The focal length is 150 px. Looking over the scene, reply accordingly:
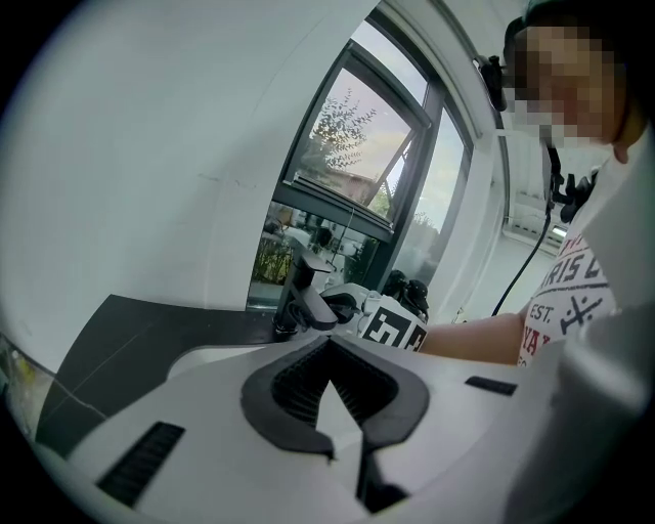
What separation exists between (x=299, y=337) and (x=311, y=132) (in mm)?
755

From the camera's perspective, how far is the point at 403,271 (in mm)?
1384

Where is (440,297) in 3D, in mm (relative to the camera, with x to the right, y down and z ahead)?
(1105, 361, 1302)

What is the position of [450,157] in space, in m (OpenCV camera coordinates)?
(1.239, -1.046, 1.138)

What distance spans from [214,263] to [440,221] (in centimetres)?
181.6

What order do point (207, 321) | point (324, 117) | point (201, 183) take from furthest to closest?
point (324, 117)
point (207, 321)
point (201, 183)

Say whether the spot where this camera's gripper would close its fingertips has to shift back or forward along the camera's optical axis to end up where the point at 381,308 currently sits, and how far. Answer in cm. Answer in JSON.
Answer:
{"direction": "forward", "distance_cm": 10.0}

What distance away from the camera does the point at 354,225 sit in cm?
76.1

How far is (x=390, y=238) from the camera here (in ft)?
3.065

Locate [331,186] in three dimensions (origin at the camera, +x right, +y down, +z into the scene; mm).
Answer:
(15, -349, 688)

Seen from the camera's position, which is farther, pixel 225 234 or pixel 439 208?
pixel 439 208

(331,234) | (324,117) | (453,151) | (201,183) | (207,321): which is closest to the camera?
(201,183)

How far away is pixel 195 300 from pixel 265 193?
0.282 meters

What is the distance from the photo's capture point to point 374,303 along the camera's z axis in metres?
0.225

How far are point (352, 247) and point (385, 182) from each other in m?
0.444

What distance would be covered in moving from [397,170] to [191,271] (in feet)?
3.620

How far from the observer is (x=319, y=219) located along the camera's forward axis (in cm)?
77.3

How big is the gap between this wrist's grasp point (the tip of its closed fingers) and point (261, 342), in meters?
0.235

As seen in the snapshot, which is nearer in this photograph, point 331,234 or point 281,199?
point 281,199

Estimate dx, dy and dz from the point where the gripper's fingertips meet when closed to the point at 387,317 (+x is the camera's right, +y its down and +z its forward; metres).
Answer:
(0.073, 0.025, 0.087)

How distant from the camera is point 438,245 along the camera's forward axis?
1493 millimetres

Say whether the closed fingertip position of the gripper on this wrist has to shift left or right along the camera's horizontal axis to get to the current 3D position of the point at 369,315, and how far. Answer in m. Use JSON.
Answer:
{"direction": "right", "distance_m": 0.054}

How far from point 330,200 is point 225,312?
0.564m

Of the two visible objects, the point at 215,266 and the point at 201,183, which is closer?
the point at 201,183

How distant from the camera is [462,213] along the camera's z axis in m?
1.223

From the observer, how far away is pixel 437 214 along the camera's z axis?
4.245ft

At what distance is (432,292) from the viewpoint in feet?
4.495
